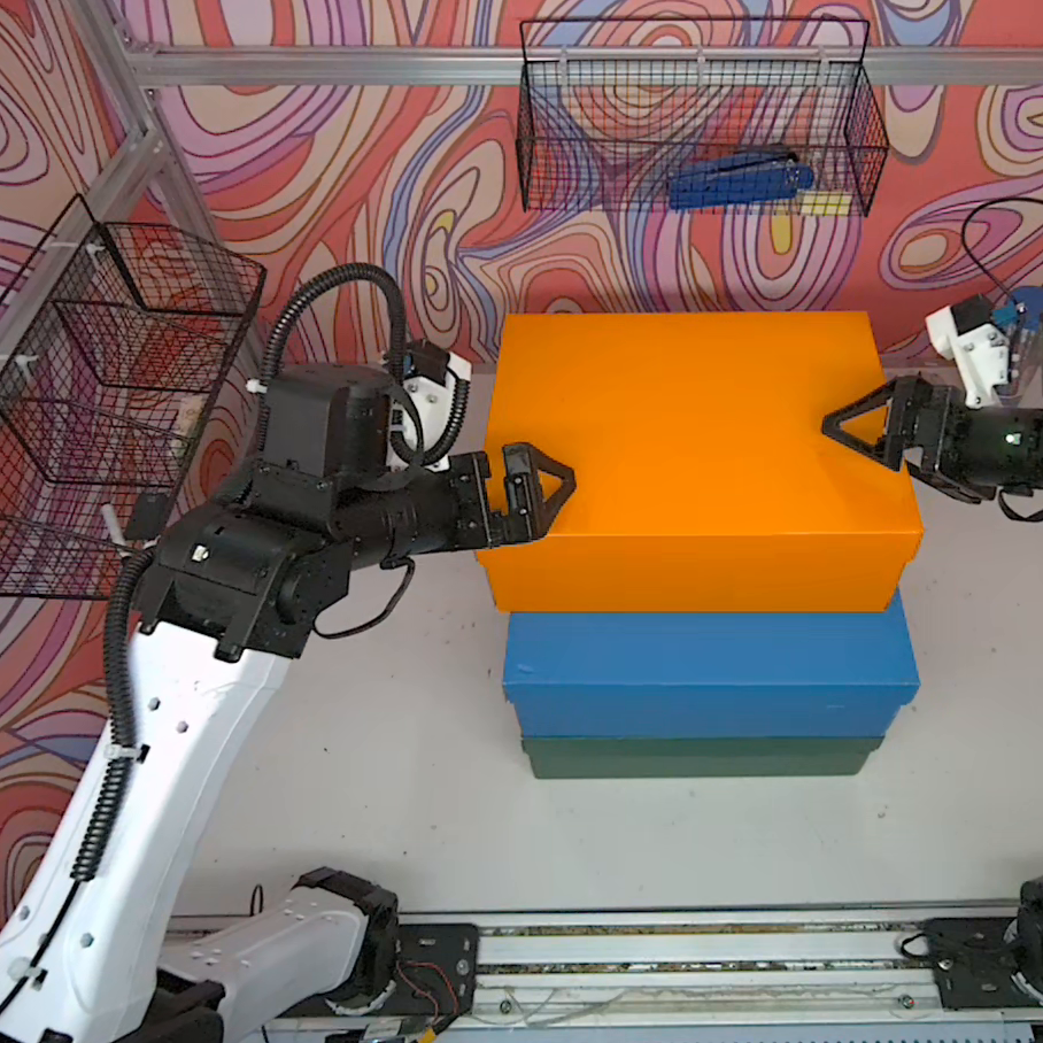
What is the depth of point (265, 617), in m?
0.414
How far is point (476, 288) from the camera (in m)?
1.167
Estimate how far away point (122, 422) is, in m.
0.929
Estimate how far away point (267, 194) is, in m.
1.050
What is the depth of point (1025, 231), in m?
1.109
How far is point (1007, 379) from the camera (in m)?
0.604
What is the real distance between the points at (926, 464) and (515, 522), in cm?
28.6
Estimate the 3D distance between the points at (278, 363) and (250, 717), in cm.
18.7
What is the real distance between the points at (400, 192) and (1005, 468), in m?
0.799
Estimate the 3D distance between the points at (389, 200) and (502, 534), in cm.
65.4
